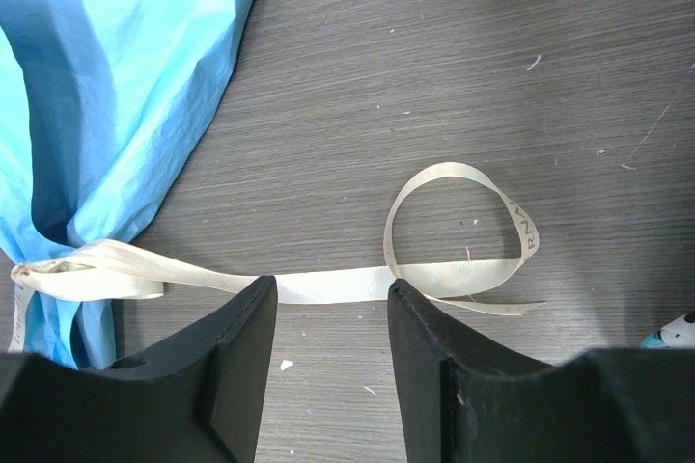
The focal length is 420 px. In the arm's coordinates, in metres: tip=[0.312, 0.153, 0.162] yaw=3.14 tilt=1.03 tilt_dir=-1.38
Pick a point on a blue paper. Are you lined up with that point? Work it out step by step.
Blue paper: at (79, 84)
Spot straight below the gripper: (398, 287)
Gap right in the picture ≈ -0.217 m
Gap up in the picture ≈ 0.148 m
Picture right, in the arm's axes = (cos(yaw), sin(yaw)) = (cos(3.14), sin(3.14)) = (-1.000, 0.002)
Picture up, in the arm's axes = (-sin(yaw), cos(yaw)) = (-0.002, -1.000)
Move = gap right * picture right + gap up * picture up = -0.217 * (-1.000, 0.002) + 0.148 * (-0.002, -1.000) = (0.217, -0.148) m
Goal = tip + move = (0.312, 0.153) + (0.217, -0.148) = (0.529, 0.005) m
Distance to move = sqrt(0.217^2 + (-0.148)^2) = 0.263 m
Lined up (within 0.02 m)? 0.263 >= 0.02, so no
